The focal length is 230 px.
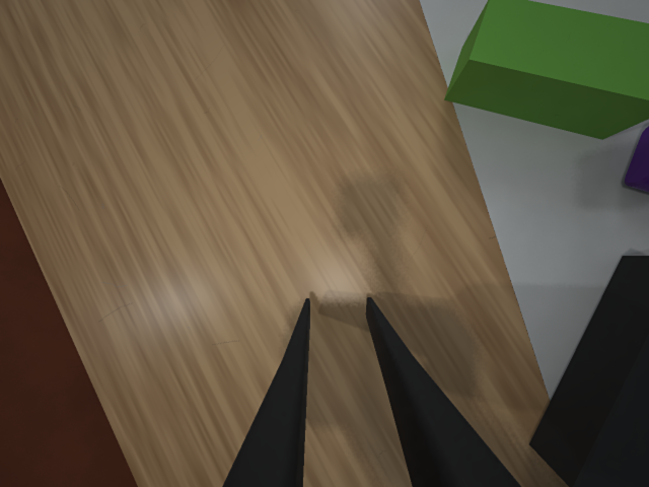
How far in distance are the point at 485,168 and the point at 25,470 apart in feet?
1.300

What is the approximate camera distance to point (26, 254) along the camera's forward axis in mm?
248

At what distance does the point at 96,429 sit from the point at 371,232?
12.97 inches

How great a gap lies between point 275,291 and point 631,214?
201 mm

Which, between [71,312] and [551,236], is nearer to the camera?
[551,236]

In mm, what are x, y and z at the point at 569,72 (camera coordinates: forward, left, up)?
(101, -110, 77)

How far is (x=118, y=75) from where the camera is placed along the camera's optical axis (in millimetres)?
159

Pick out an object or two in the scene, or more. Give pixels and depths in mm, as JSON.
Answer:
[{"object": "block", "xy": [555, 67], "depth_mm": 102}]

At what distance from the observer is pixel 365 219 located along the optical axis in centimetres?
13.6

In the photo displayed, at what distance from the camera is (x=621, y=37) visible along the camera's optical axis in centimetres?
10.0

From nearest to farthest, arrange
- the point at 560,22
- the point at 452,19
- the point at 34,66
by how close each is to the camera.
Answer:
the point at 560,22 → the point at 452,19 → the point at 34,66

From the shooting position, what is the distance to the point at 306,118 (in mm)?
143

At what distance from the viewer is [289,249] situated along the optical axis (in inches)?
5.52

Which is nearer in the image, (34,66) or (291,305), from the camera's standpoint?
(291,305)

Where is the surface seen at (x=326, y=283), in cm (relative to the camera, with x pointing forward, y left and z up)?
(13.7, -0.1, -2.4)

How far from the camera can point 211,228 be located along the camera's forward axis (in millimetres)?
146

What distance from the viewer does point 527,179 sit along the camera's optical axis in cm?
12.7
